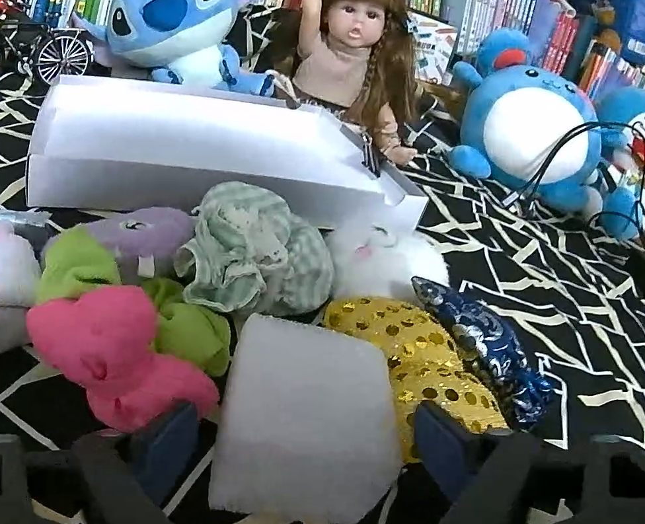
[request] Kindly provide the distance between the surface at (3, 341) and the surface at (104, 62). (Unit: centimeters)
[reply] 47.1 centimeters or so.
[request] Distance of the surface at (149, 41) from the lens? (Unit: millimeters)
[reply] Close to 469 millimeters.
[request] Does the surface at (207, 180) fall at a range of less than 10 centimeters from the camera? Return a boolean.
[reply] False
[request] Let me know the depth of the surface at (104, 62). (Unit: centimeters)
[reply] 52.5 centimeters.
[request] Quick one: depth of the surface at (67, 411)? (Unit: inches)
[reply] Approximately 6.8 inches.
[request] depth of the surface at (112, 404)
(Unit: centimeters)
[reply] Maybe 15.5 centimeters.
